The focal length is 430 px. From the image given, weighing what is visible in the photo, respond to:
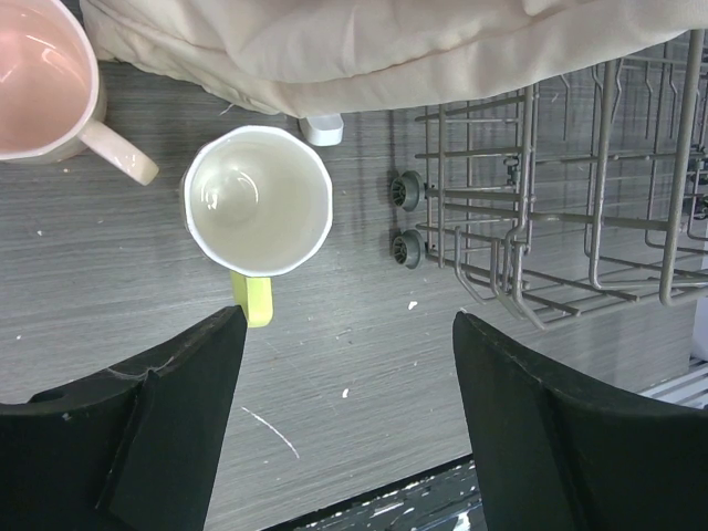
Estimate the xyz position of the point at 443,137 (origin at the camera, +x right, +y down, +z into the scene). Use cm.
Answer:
(8.2, -11.9, 39.8)

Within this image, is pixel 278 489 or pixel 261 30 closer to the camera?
pixel 261 30

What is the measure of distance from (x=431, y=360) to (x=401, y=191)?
0.594 ft

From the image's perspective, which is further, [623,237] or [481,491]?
[623,237]

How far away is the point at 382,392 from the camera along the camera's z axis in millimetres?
429

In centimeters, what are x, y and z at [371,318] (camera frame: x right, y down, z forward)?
(1.6, 4.8, 41.0)

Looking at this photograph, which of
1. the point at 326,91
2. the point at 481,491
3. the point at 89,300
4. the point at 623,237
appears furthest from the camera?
the point at 623,237

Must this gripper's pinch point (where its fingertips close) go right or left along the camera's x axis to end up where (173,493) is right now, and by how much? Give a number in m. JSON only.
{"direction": "left", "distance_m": 0.036}

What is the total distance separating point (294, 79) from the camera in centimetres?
17.7

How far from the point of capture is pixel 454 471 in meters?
0.49

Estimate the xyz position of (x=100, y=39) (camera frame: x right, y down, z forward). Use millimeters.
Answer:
(-156, -140, 263)

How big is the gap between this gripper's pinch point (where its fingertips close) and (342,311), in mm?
247

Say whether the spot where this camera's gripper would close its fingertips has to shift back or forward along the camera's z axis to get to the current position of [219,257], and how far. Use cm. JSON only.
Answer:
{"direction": "forward", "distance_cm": 8.2}

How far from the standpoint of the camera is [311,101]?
0.20m

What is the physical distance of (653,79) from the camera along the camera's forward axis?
0.53 metres

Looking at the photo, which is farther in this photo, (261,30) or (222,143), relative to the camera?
(222,143)

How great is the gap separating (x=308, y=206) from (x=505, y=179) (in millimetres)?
264

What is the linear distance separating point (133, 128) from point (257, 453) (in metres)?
0.28

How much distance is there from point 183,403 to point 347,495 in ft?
1.29

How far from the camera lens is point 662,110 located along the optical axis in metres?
0.54

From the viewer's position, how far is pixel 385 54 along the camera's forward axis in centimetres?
14.2

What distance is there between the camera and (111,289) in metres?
0.31

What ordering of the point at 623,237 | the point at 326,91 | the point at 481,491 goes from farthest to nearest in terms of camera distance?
the point at 623,237 → the point at 326,91 → the point at 481,491

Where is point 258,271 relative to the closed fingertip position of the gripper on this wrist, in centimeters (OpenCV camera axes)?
(-5.1, -1.4, 9.2)

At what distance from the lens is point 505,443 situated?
9.9 cm

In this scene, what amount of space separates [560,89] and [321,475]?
471mm

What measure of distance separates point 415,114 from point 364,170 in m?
0.07
